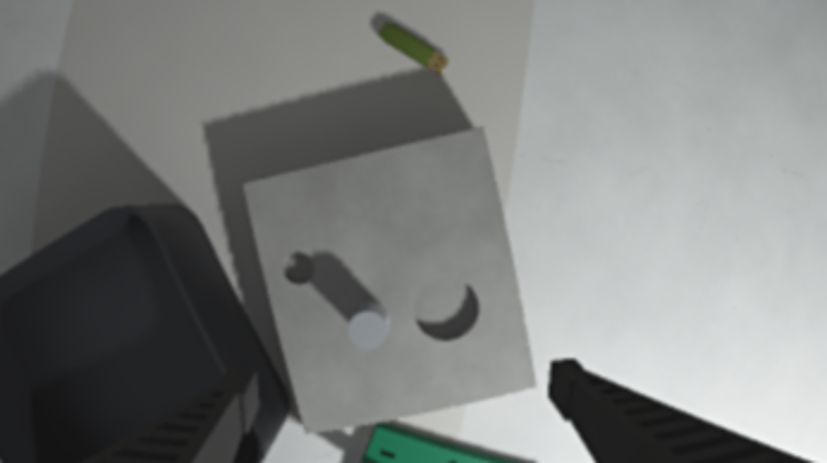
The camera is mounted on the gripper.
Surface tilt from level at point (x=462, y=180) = 0°
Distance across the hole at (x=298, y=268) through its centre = 2 centimeters
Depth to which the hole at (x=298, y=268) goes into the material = 1 centimeter
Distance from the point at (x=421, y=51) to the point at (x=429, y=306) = 17 centimeters
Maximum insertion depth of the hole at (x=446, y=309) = 1 centimeter
